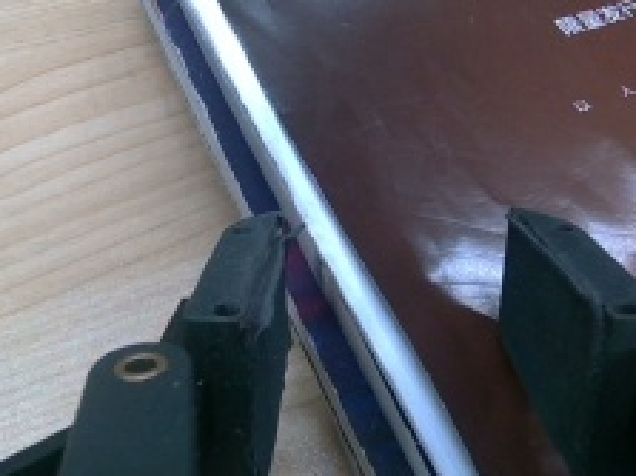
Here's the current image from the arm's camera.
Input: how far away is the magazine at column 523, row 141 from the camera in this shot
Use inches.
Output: 4.8 inches
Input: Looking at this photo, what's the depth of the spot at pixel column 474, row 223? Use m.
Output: 0.109 meters
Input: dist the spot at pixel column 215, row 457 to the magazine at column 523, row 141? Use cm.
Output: 8.5 centimeters
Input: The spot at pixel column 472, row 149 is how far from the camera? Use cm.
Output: 12.0 centimeters
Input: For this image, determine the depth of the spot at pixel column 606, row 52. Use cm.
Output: 14.2 centimeters
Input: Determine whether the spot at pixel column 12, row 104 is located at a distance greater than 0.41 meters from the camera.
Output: no
